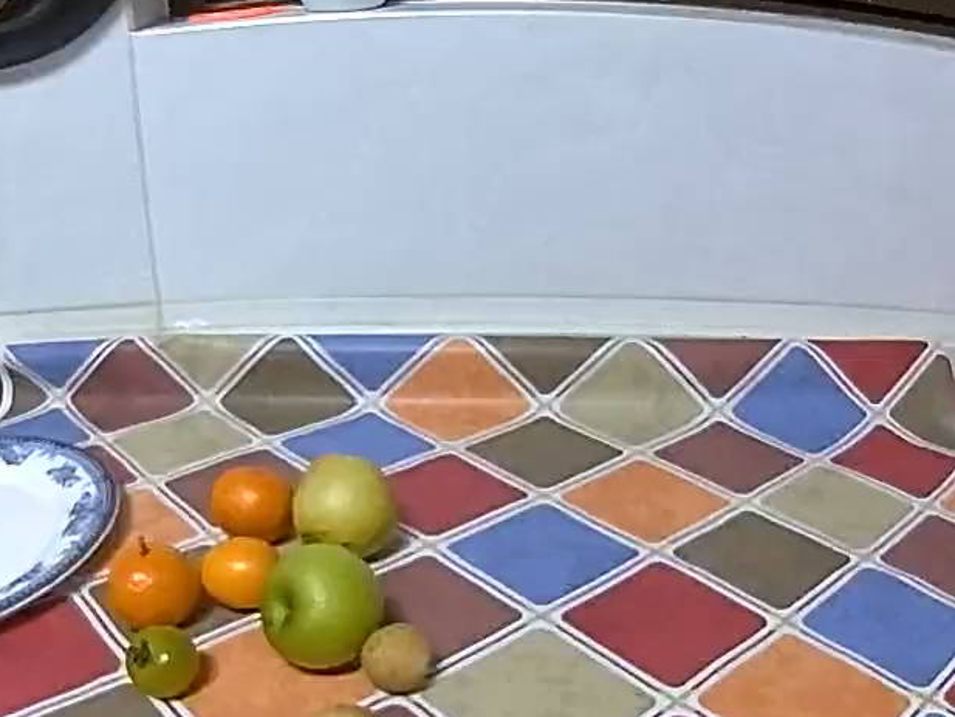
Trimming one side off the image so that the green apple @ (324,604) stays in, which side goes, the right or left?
right
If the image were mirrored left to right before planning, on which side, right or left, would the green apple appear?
right
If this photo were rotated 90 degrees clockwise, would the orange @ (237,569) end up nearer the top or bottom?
top
